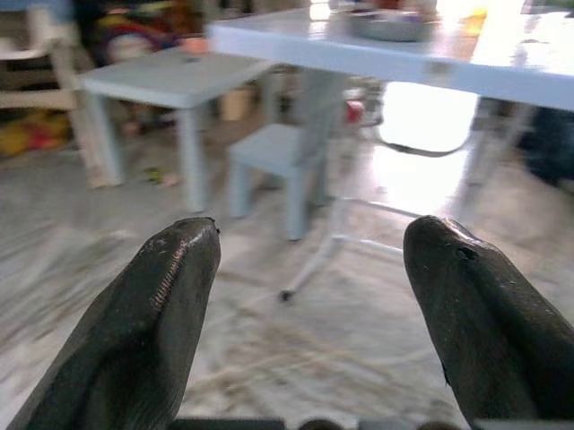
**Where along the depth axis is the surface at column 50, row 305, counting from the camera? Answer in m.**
Maybe 1.001 metres.

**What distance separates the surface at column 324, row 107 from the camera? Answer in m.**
It's about 1.052 metres away.

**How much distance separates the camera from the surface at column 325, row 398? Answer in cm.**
About 84.1 centimetres.

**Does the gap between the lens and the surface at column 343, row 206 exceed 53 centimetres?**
Yes

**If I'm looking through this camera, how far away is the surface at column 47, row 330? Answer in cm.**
94.0 centimetres, roughly.

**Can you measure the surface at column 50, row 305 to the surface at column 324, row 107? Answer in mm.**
roughly 939 millimetres

